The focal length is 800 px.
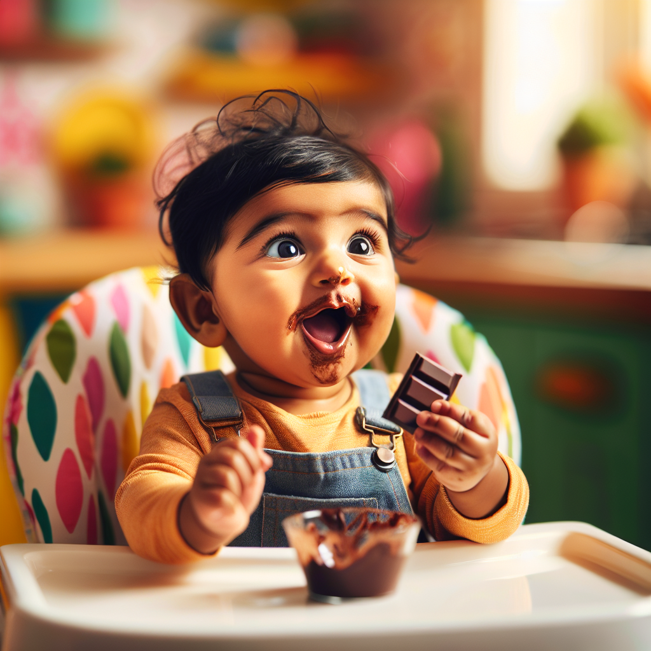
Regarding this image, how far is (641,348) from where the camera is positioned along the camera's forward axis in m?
1.22

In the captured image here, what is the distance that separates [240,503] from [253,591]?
0.07m

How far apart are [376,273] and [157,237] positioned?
126 cm

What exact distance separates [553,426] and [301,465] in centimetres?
83

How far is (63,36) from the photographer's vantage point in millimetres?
1979

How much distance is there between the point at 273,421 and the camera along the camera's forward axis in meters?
0.68

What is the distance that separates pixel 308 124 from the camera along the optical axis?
834 millimetres

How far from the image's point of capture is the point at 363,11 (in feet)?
7.45

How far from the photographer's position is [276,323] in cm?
63

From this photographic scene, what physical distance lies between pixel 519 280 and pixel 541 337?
106 millimetres

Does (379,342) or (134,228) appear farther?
(134,228)

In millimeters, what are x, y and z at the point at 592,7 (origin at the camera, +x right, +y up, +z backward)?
(634, 753, -1885)

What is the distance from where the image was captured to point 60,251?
5.63 feet

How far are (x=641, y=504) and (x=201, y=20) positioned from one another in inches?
65.8

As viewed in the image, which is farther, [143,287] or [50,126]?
[50,126]

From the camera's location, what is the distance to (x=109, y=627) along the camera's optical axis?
0.43 meters

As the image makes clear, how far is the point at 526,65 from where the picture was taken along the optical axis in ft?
6.61

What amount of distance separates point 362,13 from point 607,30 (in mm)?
712

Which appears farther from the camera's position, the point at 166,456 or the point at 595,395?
the point at 595,395

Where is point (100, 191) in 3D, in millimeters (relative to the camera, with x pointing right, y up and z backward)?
(-566, 339, -2002)

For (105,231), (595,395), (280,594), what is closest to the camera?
(280,594)

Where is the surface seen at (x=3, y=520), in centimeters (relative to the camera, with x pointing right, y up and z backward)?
(-70, -42, -172)

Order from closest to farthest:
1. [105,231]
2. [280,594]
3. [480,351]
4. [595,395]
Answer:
[280,594]
[480,351]
[595,395]
[105,231]
